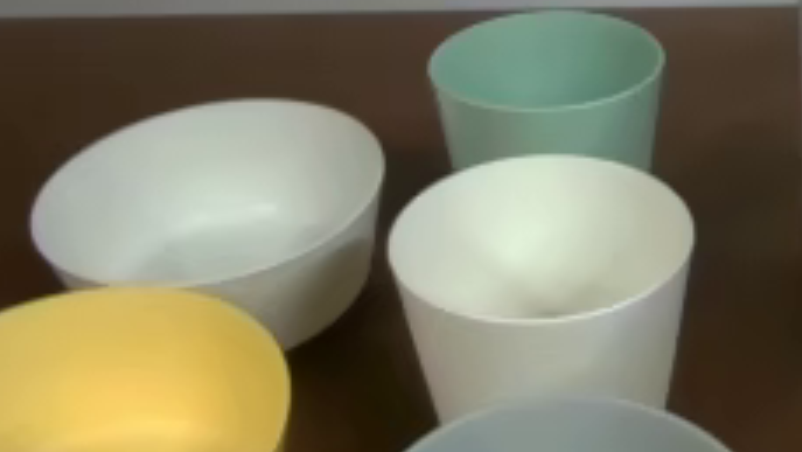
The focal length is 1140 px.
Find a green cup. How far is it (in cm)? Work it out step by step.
Pixel: (544, 78)
Opposite edges: (435, 87), (656, 91)
Apparent size = √((656 - 435)² + (91 - 87)²) = 221 px
Real size ≈ 7.6 cm
Distance = focal length × real size / apparent size = 1140 × 7.6 / 221 = 39.2 cm
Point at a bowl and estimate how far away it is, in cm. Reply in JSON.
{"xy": [85, 415], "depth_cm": 34.3}
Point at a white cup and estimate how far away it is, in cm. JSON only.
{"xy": [537, 247], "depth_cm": 33.1}
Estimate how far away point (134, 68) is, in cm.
59.3
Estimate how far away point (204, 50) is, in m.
0.610
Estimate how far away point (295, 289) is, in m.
0.363
